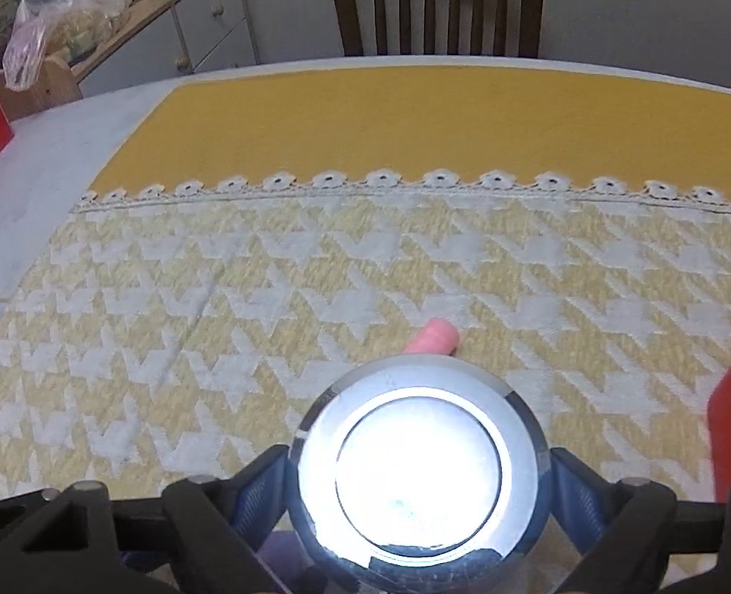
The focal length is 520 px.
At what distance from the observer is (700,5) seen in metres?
0.842

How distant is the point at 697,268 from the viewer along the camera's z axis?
9.67 inches

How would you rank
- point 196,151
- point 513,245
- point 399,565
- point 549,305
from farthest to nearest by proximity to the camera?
point 196,151 > point 513,245 > point 549,305 > point 399,565

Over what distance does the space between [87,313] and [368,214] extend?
0.182 metres

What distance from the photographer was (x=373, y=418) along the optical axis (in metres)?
0.123

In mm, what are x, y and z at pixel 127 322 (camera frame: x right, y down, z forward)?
(-137, 12, 280)

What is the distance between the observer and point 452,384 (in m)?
0.124

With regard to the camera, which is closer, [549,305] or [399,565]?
[399,565]

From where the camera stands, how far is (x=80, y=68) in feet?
1.886

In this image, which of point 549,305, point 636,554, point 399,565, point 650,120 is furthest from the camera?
point 650,120

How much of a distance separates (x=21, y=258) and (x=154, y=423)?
0.755 ft

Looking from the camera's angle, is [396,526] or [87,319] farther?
[87,319]

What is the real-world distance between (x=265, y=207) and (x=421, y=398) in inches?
9.10

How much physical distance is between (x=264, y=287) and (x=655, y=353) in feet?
0.660

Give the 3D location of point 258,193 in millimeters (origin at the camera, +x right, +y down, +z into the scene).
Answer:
(-71, -68, 337)

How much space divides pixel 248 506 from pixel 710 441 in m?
0.191

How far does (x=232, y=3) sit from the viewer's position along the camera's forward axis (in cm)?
96.0

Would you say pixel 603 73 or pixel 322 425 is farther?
pixel 603 73

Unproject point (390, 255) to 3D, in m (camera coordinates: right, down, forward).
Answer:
(0.013, -0.023, 0.282)

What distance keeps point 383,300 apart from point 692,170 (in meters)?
0.233

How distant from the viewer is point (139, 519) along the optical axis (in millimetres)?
83

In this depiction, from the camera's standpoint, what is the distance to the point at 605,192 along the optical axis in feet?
0.962

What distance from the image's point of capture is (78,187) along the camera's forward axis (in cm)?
40.2
